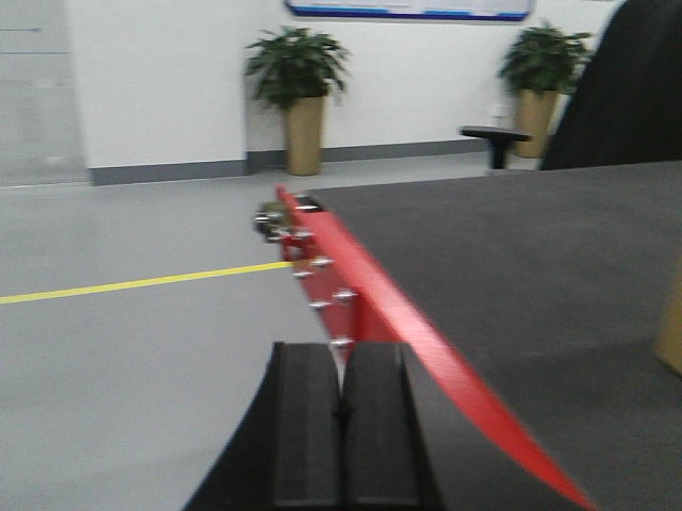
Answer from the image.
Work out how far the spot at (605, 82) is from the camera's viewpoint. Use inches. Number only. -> 57.2
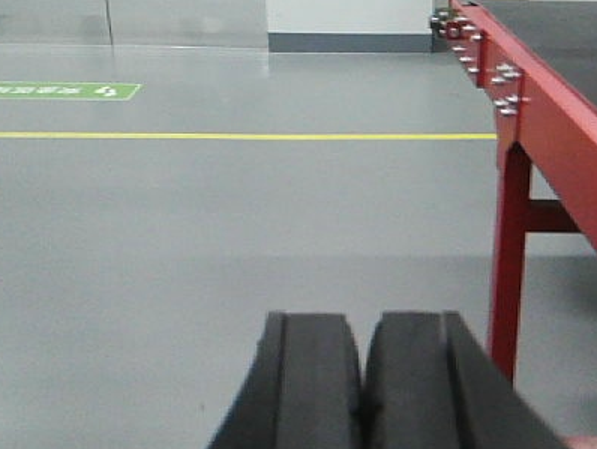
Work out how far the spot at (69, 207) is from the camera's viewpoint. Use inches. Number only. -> 91.5
